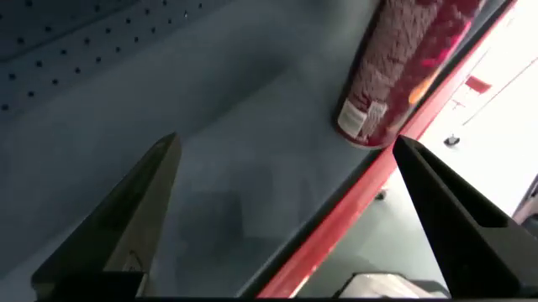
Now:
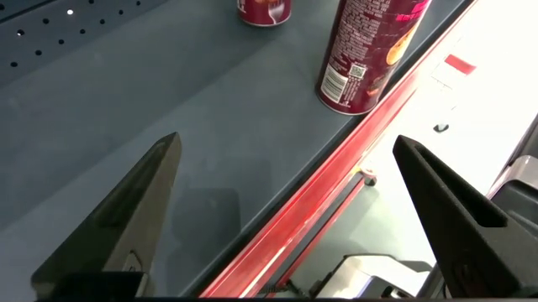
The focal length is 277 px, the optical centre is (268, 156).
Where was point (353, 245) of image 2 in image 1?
[362, 261]
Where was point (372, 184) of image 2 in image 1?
[381, 197]
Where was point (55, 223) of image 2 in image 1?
hidden
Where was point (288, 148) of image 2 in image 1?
[305, 184]
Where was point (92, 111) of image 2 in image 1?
[108, 142]
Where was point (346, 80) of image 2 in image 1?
[365, 116]
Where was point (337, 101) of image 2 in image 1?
[355, 135]
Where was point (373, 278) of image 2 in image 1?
[383, 296]
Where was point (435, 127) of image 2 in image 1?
[446, 141]
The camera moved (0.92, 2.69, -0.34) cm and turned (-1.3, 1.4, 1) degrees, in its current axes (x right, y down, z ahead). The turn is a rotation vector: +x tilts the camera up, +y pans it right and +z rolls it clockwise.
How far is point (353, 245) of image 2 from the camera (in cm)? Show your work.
Match in image 1: (362, 261)
Lens distortion: small
Corrected for the turn = (362, 261) rotated by (1.3, -1.4, -1) degrees = (356, 252)
Shift in y = 252 - 245 = 7 px, too small to triangulate
Depth by eye ≈ 115.9 cm
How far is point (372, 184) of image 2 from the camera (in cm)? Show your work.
Match in image 1: (381, 197)
Lens distortion: small
Corrected for the turn = (381, 197) rotated by (1.3, -1.4, -1) degrees = (373, 188)
Shift in y = 188 - 184 = 4 px, too small to triangulate
Depth by eye ≈ 128.6 cm
